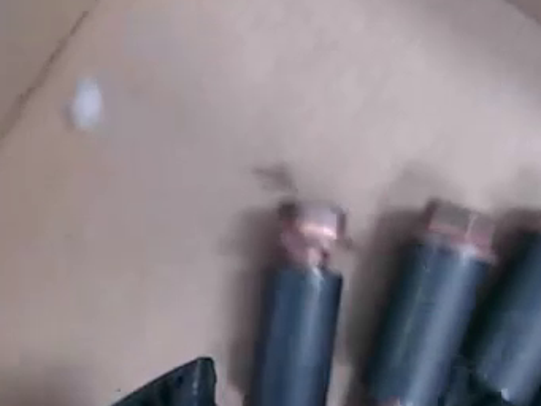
**How far is the point at (421, 248) away from the smooth black cylindrical sleeve @ (294, 344)?**
About 1.4 in

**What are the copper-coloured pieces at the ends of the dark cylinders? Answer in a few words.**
Bolt-like, angular metal ends

**Need depth of the smooth black cylindrical sleeve @ (294, 344) from the camera.**
About 6.3 in

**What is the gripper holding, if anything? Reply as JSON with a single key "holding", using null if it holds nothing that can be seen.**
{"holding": null}

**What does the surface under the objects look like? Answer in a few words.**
Plain tan, cardboard-like surface

